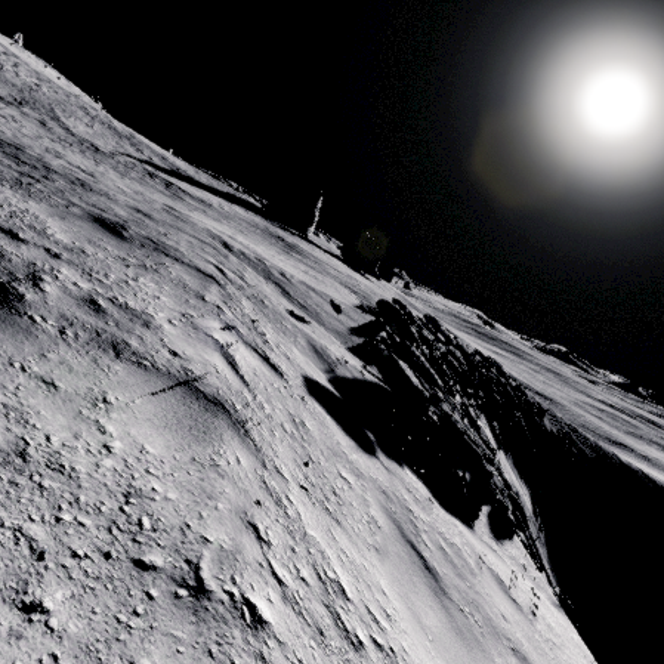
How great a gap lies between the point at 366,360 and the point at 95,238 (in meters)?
7.37

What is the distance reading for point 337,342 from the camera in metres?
11.5

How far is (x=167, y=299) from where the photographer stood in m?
4.82

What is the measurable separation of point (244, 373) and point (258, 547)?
2.30 metres

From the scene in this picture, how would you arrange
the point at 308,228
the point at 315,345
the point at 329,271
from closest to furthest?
the point at 315,345 → the point at 329,271 → the point at 308,228

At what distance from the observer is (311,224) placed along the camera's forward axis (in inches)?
2417

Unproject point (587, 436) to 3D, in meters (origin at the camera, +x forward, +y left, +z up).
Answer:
(47.03, -23.74, -9.49)

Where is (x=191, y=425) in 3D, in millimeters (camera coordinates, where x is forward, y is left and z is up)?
(2787, 827, -528)

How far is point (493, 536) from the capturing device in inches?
303

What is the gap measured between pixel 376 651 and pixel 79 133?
38.2 m

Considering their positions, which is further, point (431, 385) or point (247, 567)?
point (431, 385)

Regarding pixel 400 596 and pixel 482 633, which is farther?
pixel 482 633

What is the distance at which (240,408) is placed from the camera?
3543mm

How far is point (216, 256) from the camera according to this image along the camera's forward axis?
954cm

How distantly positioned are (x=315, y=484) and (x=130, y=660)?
2552 millimetres

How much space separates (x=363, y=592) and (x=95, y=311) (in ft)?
8.82

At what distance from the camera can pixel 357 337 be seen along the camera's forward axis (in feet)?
42.6

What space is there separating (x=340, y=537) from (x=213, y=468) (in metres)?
1.43

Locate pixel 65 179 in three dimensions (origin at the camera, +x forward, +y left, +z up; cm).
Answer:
(973, 584, 334)

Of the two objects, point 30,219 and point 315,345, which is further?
point 315,345

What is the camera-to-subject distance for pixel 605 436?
77301 mm

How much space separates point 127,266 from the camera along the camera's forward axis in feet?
17.2

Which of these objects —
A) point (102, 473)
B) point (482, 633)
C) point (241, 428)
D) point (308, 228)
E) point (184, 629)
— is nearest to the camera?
point (184, 629)
